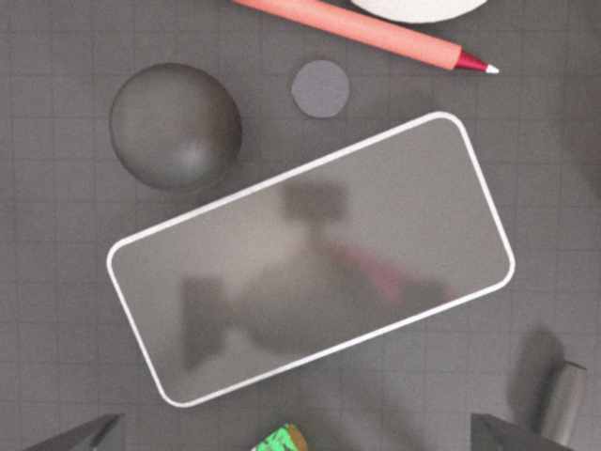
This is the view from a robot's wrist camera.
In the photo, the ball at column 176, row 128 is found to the left of the gripper.
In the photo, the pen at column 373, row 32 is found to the right of the gripper.
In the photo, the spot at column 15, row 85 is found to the left of the gripper.
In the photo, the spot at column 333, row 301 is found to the right of the gripper.
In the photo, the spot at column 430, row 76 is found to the right of the gripper.
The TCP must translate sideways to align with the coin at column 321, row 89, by 0.9 cm right.
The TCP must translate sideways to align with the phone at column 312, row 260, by 0.5 cm right.
